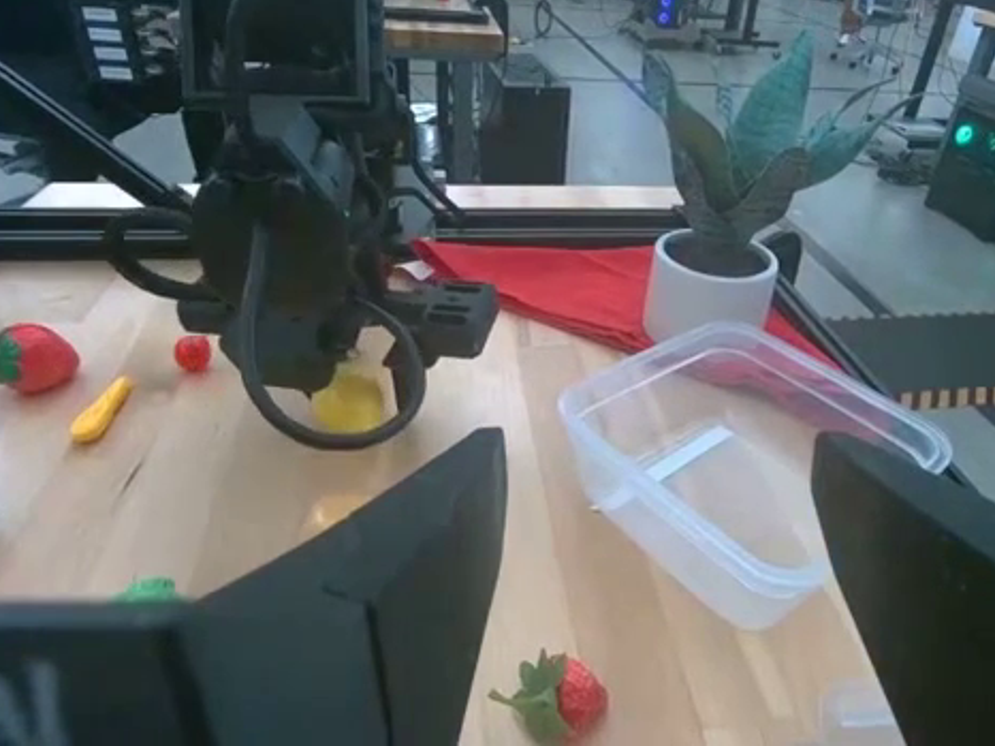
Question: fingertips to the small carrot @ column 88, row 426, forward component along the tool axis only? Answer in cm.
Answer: Roughly 28.2 cm ahead of the tips.

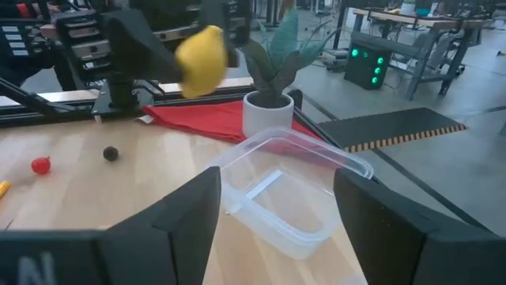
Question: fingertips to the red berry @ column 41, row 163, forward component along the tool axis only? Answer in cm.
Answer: Roughly 26.1 cm ahead of the tips.

